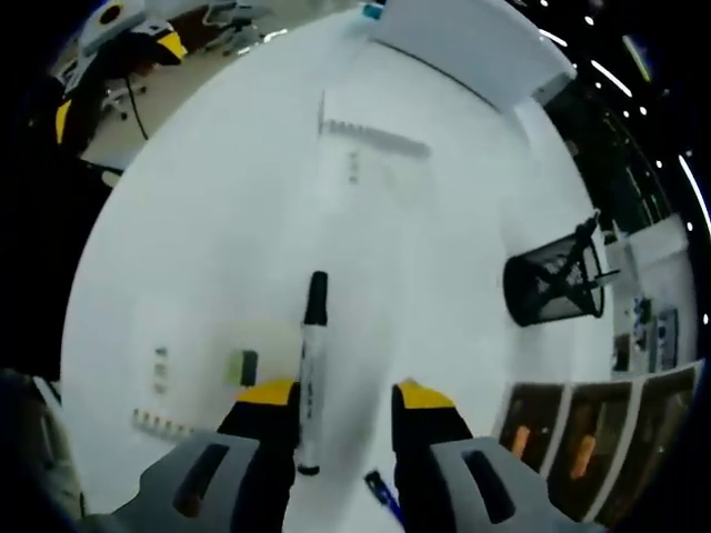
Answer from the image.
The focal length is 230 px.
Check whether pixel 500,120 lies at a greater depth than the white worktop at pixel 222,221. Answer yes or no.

Yes

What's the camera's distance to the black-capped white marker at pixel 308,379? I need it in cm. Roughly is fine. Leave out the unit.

12

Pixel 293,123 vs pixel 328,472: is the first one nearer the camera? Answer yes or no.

No

